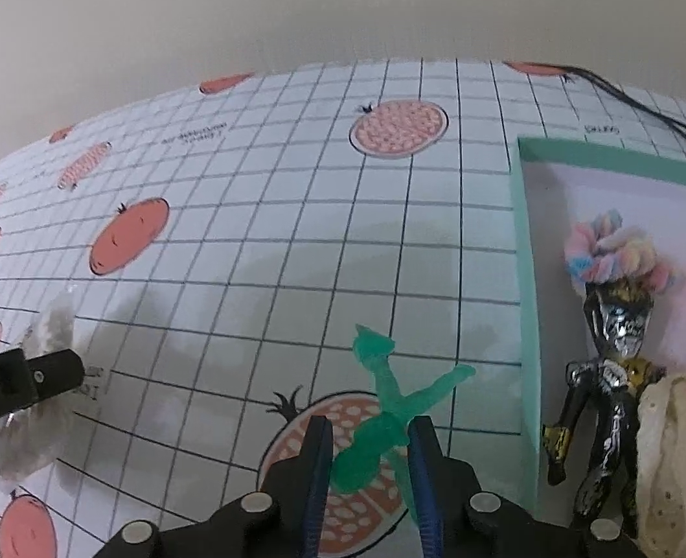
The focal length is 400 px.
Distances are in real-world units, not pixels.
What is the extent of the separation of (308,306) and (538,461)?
0.110 m

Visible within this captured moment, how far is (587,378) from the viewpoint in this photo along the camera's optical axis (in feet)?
0.385

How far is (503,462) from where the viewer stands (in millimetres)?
122

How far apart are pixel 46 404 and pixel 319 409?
0.419 ft

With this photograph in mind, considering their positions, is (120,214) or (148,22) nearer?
(120,214)

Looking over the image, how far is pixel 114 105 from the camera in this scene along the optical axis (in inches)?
14.67

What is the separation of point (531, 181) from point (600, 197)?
42mm

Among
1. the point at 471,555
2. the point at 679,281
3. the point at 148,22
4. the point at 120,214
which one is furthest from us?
the point at 148,22

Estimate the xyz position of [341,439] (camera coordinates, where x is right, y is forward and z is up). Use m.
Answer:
(-0.001, 0.135, -0.058)

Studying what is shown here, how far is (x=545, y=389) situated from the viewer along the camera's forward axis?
13.4cm

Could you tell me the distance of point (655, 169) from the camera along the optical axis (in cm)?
17.3

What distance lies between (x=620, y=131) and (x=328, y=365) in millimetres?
256

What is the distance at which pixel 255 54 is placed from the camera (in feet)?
1.065

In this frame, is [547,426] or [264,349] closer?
[547,426]

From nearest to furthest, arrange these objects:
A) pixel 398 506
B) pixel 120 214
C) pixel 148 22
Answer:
1. pixel 398 506
2. pixel 120 214
3. pixel 148 22

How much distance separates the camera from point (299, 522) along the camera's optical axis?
69mm

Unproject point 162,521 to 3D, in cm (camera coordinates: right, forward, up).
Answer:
(-7.3, 12.3, -9.3)

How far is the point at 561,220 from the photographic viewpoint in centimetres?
17.8

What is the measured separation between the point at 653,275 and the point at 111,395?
0.246m

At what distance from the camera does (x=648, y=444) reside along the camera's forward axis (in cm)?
7.8

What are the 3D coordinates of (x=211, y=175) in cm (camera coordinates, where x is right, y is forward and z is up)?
(-8.2, 23.2, 6.5)

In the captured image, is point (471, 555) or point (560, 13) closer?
point (471, 555)

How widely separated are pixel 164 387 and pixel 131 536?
103mm
